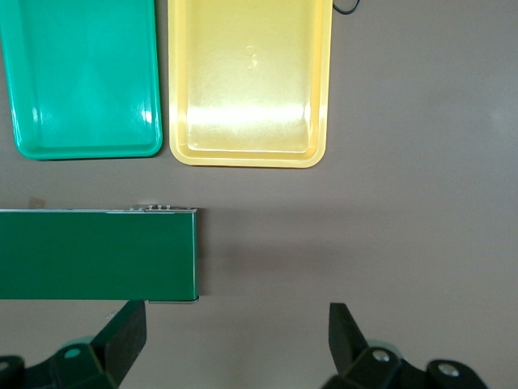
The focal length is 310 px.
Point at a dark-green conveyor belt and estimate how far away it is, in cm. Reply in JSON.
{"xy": [96, 254], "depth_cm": 51.1}
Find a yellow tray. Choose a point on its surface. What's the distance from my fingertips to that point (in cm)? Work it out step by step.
Where the fingertips would meet: pixel (240, 310), depth ≈ 16.4 cm
Yellow tray: pixel (248, 82), depth ≈ 54.2 cm
Ahead = object depth - fingertip depth = 54.2 - 16.4 = 37.8 cm
Right of the fingertips ≈ -1.0 cm
Down from the fingertips ≈ -25.6 cm
Straight-line distance = sqrt(ahead^2 + right^2 + down^2) = sqrt(37.8^2 + (-1.0)^2 + (-25.6)^2) = 45.7 cm
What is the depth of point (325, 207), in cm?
57.3
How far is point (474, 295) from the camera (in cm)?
59.7
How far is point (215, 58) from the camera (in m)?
0.54
